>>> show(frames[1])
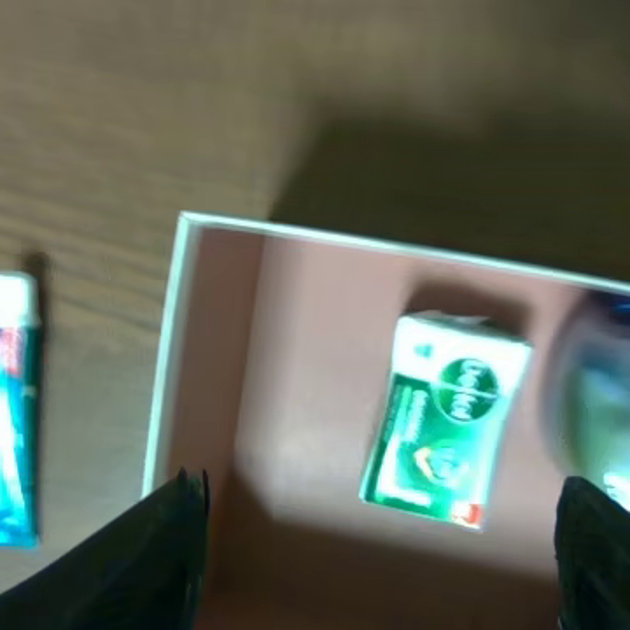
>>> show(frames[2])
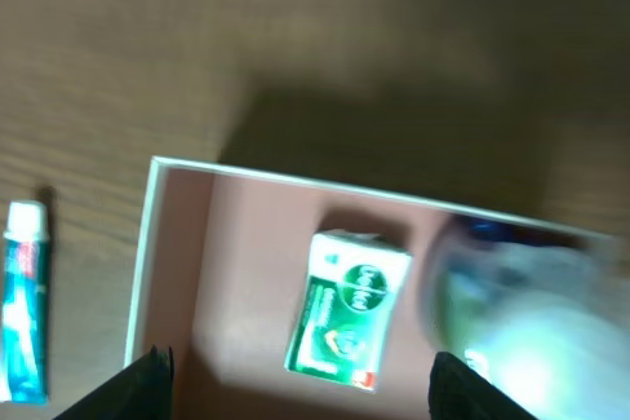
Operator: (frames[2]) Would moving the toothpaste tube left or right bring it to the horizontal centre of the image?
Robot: right
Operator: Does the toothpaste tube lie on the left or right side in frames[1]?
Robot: left
